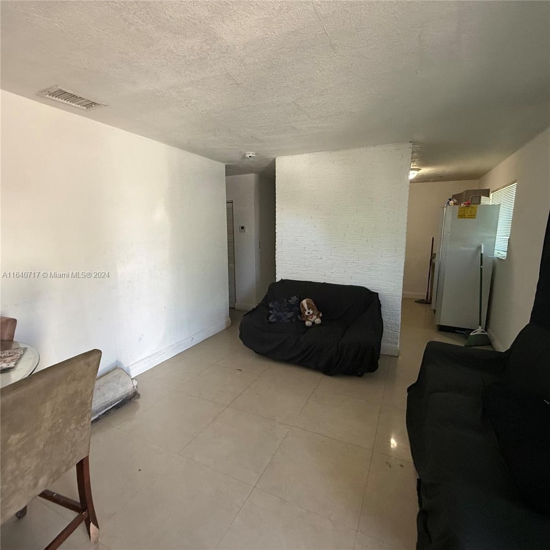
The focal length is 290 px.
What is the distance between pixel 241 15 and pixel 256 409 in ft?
8.21

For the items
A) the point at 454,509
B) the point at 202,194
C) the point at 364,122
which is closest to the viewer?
the point at 454,509

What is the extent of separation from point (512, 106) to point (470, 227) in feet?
6.76

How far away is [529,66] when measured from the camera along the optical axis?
156 centimetres

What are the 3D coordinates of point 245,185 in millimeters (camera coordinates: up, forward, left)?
(1515, 4891, 505)

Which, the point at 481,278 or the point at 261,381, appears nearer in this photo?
the point at 261,381

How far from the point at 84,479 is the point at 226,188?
4.40 metres

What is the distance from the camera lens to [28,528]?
1.46 meters

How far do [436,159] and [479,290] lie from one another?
1.82 m

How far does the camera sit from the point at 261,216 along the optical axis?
5.07 m

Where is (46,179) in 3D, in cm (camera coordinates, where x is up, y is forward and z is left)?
(71, 213, 169)

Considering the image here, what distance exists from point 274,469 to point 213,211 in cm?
304

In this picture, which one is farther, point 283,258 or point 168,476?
point 283,258

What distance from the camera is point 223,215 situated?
4.07m

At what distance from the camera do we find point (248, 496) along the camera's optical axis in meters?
1.63

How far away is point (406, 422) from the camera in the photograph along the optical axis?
7.23ft

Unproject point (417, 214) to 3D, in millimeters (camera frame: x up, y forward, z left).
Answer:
(1207, 5766, -2848)

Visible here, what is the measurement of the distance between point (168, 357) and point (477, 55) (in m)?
3.59

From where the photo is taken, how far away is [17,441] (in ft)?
3.32

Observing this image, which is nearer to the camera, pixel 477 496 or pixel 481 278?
pixel 477 496

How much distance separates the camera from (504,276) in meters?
3.43

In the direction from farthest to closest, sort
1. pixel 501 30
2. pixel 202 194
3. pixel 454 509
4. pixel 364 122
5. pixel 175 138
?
pixel 202 194
pixel 175 138
pixel 364 122
pixel 501 30
pixel 454 509

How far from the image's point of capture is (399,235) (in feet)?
10.7
